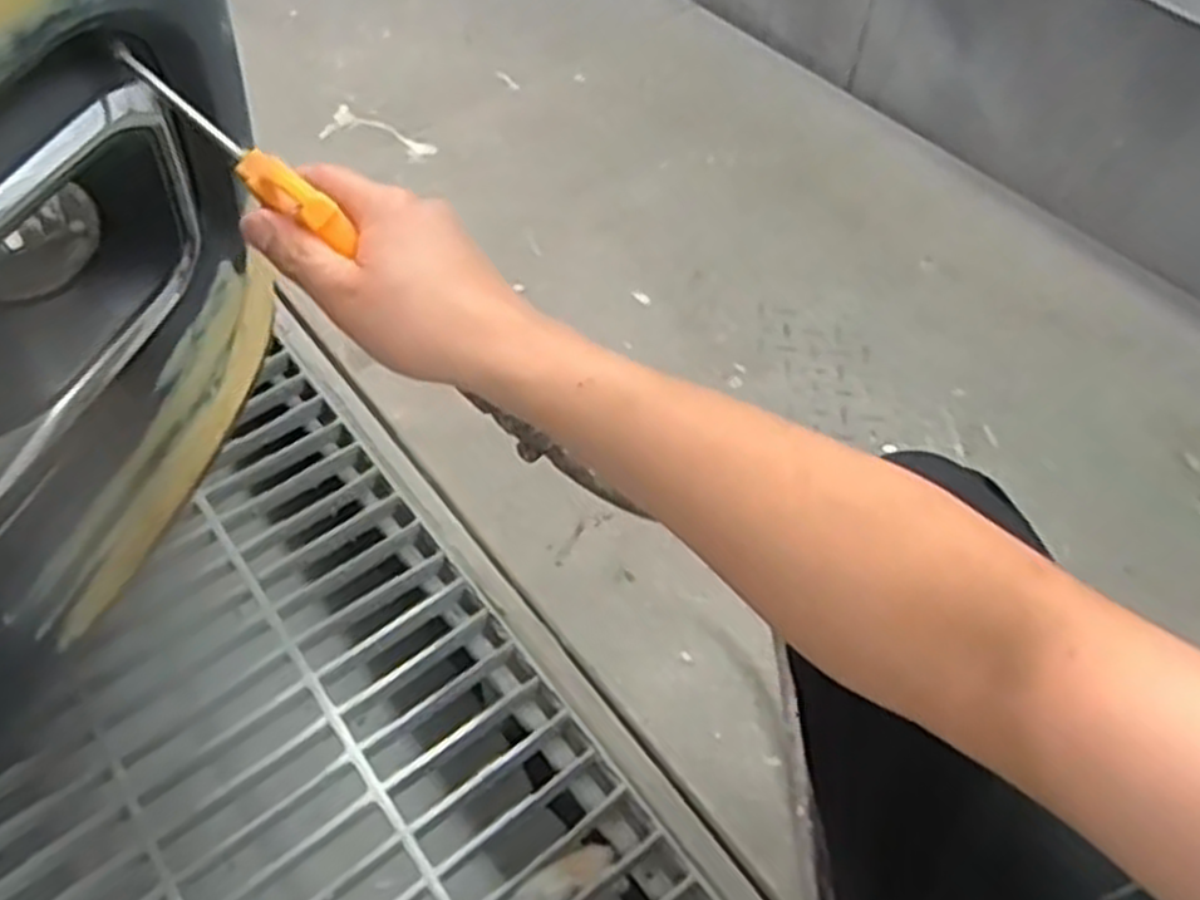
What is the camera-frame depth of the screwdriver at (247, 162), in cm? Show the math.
Edge pixels: (118, 59), (358, 235)
Actual size across the line of sight ≈ 13.3 cm
Apparent size = √((358 − 118)² + (235 − 59)²) = 298 px
Focal length ≈ 990 px
Depth = focal length × actual size ÷ apparent size = 990 × 13.3 ÷ 298 = 44.2 cm
